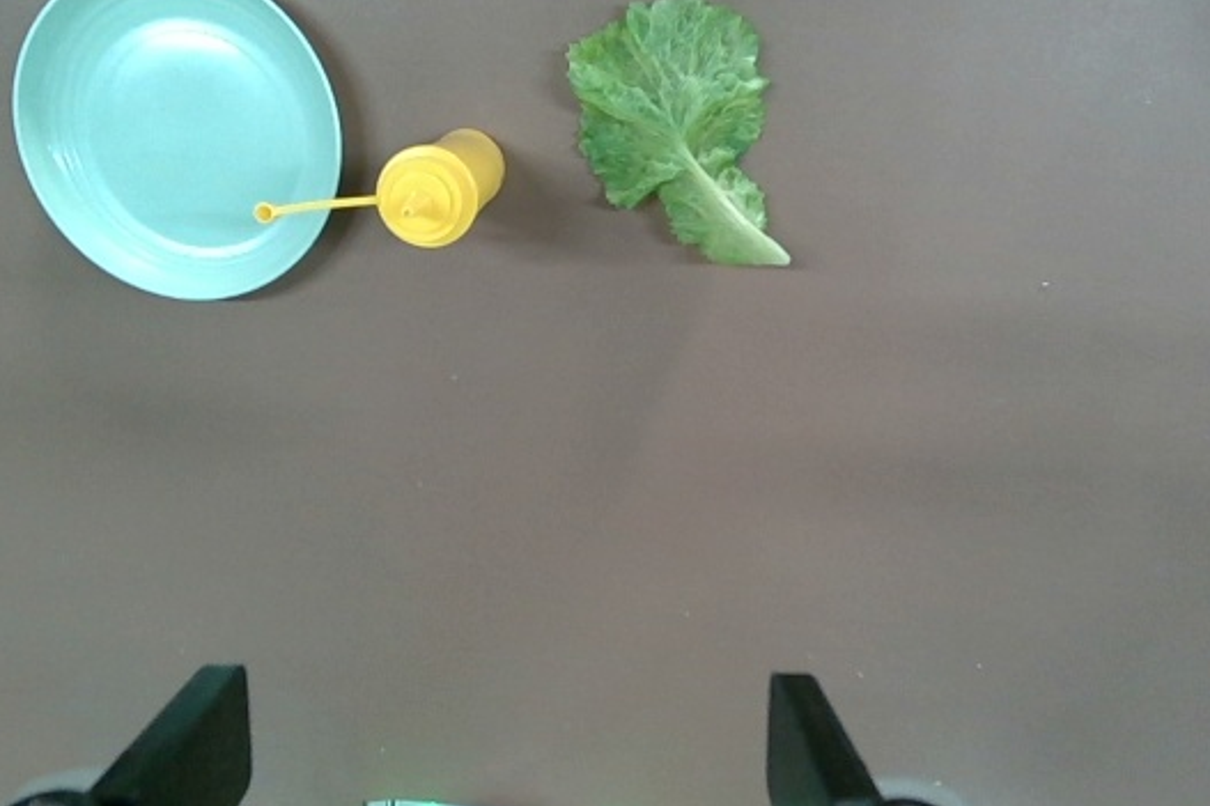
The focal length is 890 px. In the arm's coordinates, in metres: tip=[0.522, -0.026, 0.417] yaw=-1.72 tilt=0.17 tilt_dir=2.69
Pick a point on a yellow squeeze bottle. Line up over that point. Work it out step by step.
Yellow squeeze bottle: at (437, 189)
Going straight down, the gripper lands at: (586, 279)
Offset right in the picture ≈ -0.063 m
Offset up in the picture ≈ 0.068 m
Picture right, in the arm's axes = (cos(yaw), sin(yaw)) = (cos(-1.72), sin(-1.72)) = (-0.149, -0.989)
Picture up, in the arm's axes = (-sin(yaw), cos(yaw)) = (0.989, -0.149)
Move = offset right * picture right + offset up * picture up = -0.063 * (-0.149, -0.989) + 0.068 * (0.989, -0.149) = (0.077, 0.052) m
New position = tip + move = (0.522, -0.026) + (0.077, 0.052) = (0.599, 0.026) m
Length of the move = sqrt(0.077^2 + 0.052^2) = 0.093 m
Lined up already (within 0.02 m)? 0.093 >= 0.02, so no
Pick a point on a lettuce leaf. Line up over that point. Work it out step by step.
Lettuce leaf: at (673, 115)
Going straight down, the gripper lands at: (586, 279)
Offset right in the picture ≈ 0.051 m
Offset up in the picture ≈ 0.100 m
Picture right, in the arm's axes = (cos(yaw), sin(yaw)) = (cos(-1.72), sin(-1.72)) = (-0.149, -0.989)
Picture up, in the arm's axes = (-sin(yaw), cos(yaw)) = (0.989, -0.149)
Move = offset right * picture right + offset up * picture up = 0.051 * (-0.149, -0.989) + 0.100 * (0.989, -0.149) = (0.091, -0.065) m
New position = tip + move = (0.522, -0.026) + (0.091, -0.065) = (0.613, -0.091) m
Length of the move = sqrt(0.091^2 + (-0.065)^2) = 0.112 m
Lined up already (within 0.02 m)? 0.112 >= 0.02, so no
